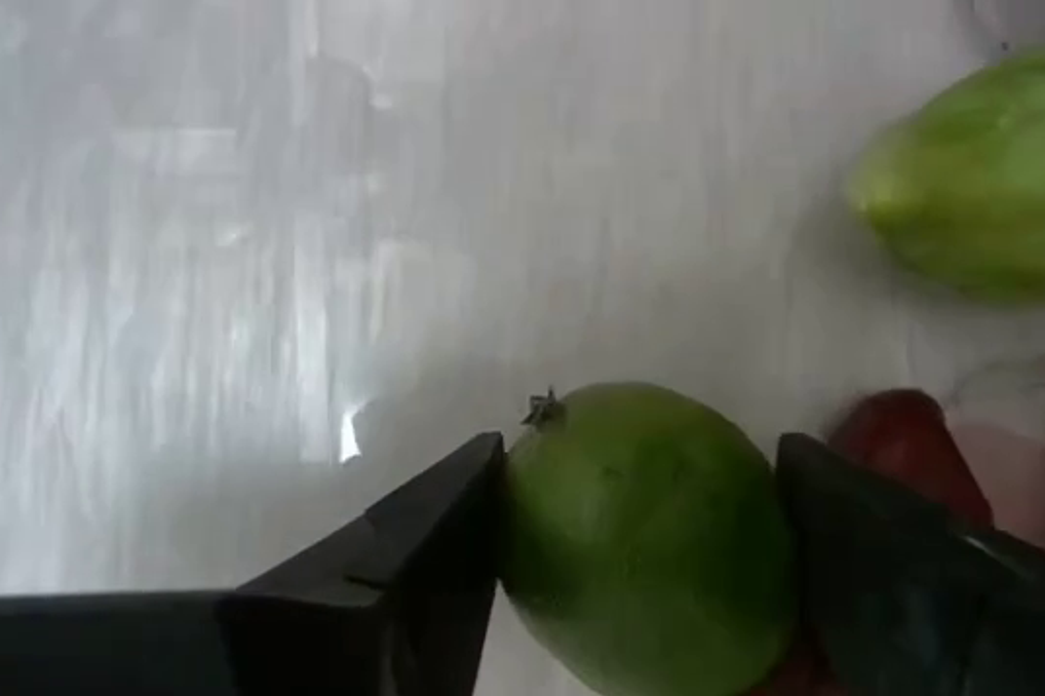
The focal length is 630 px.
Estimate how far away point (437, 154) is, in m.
0.127
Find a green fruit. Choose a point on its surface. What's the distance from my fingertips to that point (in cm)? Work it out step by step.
Where the fingertips would meet: pixel (643, 467), depth ≈ 11.0 cm
Green fruit: pixel (646, 539), depth ≈ 8.4 cm
Ahead = object depth − fingertip depth = 8.4 − 11.0 = -2.6 cm
Right of the fingertips ≈ -0.2 cm
Down from the fingertips ≈ 0.5 cm
Total distance = √(ahead² + right² + down²) = √((-2.6)² + (-0.2)² + 0.5²) = 2.7 cm
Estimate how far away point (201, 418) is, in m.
0.115
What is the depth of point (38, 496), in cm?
10.9
